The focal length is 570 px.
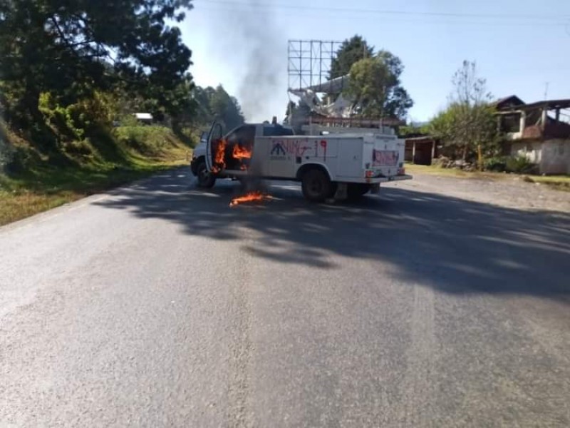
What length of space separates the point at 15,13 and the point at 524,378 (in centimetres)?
1871

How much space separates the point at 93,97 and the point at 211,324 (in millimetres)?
21432

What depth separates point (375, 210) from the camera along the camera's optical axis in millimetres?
12914

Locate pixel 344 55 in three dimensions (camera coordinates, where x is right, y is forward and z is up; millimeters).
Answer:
(7390, 70625, 19692)

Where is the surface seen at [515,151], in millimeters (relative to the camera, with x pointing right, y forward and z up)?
(13340, 32906, 3608)

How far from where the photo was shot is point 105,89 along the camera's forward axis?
22.3 meters

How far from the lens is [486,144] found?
3384 cm

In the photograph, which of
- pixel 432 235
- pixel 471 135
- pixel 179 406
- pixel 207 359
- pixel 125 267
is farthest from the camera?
pixel 471 135

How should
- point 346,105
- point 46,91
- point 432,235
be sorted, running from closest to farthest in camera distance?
point 432,235 < point 46,91 < point 346,105

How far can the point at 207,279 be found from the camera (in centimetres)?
636

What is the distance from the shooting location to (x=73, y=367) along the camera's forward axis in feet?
13.3

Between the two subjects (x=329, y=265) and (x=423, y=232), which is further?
(x=423, y=232)

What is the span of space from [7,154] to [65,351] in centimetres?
1633

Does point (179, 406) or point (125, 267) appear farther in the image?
point (125, 267)

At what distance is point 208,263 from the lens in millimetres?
7121

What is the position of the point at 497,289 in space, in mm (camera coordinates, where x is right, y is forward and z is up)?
(2329, 6227, -831)

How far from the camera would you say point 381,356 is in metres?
4.29

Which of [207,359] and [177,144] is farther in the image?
[177,144]

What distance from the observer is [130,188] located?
17484mm

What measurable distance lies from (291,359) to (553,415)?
1.76m

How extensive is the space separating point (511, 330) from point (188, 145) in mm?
58814

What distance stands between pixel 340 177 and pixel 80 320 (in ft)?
28.6

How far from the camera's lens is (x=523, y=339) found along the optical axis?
15.6ft
